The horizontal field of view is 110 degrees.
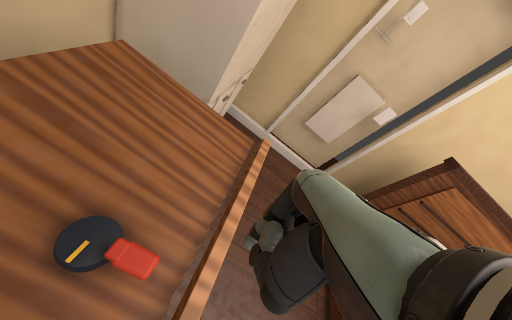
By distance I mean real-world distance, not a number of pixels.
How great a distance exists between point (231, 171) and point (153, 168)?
19.2 centimetres

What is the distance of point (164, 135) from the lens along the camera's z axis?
0.45 metres

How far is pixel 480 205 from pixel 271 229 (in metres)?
2.30

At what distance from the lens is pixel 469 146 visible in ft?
5.68

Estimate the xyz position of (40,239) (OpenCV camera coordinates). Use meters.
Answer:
(-0.300, 0.111, 0.251)

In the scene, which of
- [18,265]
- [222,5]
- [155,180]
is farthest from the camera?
[222,5]

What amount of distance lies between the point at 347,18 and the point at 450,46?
872mm

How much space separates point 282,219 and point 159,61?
38.54 inches

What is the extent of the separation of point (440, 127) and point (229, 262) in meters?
2.23

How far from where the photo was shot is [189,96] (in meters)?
0.57

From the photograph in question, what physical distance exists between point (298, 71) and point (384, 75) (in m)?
0.80

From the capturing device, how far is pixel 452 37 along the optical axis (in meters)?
1.42

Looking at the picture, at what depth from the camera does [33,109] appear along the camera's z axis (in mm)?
324

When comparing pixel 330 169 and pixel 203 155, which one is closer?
pixel 203 155

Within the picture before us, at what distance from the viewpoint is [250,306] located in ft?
4.01

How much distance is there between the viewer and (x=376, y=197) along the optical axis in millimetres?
1760

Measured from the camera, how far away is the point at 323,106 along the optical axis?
1977 millimetres

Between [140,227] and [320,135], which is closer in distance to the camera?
[140,227]

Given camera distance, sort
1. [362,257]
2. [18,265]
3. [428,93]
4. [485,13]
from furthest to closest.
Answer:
[428,93], [485,13], [18,265], [362,257]

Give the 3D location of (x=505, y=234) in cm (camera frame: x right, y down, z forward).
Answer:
(220.3, 65.8, 159.2)

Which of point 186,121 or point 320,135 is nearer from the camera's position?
point 186,121

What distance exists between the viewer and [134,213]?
327 mm

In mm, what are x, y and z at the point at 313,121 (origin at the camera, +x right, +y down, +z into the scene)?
(674, -451, 2113)
